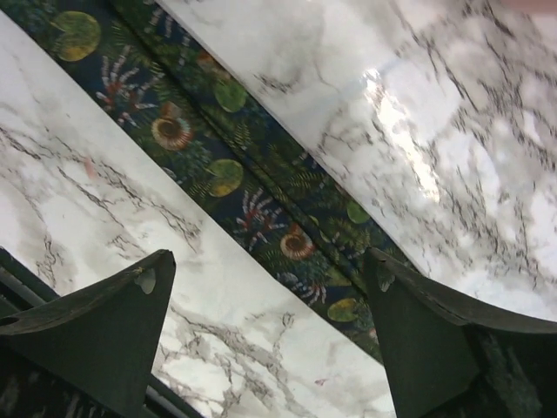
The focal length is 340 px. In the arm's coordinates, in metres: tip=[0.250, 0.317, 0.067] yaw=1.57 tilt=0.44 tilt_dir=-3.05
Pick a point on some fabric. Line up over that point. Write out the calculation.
Fabric: at (140, 65)
Going straight down, the gripper lands at: (272, 214)
Offset right in the picture: about -0.060 m
Offset up in the picture: about 0.076 m
Picture right, in the arm's axes = (cos(yaw), sin(yaw)) = (cos(1.57), sin(1.57)) = (0.001, 1.000)
Picture up, in the arm's axes = (-sin(yaw), cos(yaw)) = (-1.000, 0.001)
Move = offset right * picture right + offset up * picture up = -0.060 * (0.001, 1.000) + 0.076 * (-1.000, 0.001) = (-0.076, -0.060) m
New position = tip + move = (0.250, 0.317) + (-0.076, -0.060) = (0.174, 0.257) m
Distance to move = sqrt((-0.076)^2 + (-0.060)^2) = 0.097 m
Lined up before moving (within 0.02 m)? 0.097 >= 0.02, so no
